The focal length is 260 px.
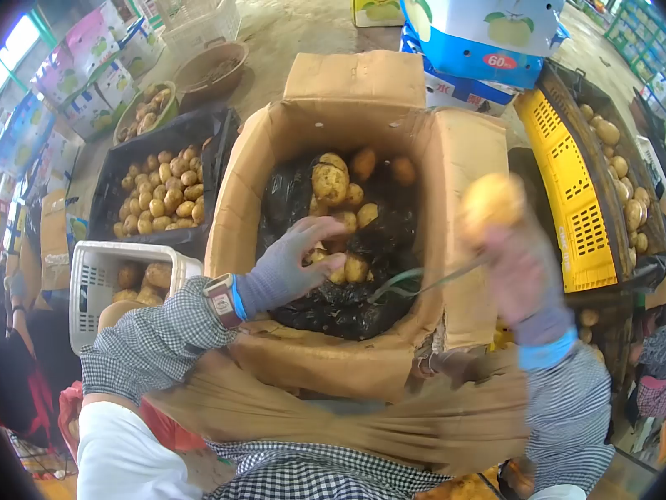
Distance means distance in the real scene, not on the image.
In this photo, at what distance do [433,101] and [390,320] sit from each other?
56.6cm

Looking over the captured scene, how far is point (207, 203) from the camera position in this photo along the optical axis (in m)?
0.52

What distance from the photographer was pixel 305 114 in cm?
48.2

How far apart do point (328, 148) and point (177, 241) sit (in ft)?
1.43

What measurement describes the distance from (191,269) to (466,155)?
1.956ft

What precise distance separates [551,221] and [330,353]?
623 mm

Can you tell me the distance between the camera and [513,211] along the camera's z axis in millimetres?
193

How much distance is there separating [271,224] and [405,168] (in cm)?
34.2

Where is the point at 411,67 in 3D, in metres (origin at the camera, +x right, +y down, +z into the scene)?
(0.157, -0.371, 0.406)

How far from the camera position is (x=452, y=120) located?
394mm

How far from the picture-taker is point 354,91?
42.1cm

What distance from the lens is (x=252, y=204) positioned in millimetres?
516

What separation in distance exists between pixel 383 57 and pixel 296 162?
31.4 cm

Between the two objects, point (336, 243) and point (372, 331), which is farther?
point (336, 243)

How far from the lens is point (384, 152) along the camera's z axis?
0.65 metres

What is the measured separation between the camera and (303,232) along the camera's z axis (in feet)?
1.01

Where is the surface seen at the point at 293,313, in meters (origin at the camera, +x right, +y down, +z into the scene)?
(-0.090, 0.142, 0.561)

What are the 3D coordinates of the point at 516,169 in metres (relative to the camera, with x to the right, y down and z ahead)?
(0.501, -0.218, 0.547)

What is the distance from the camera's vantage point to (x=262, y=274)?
28.1 cm
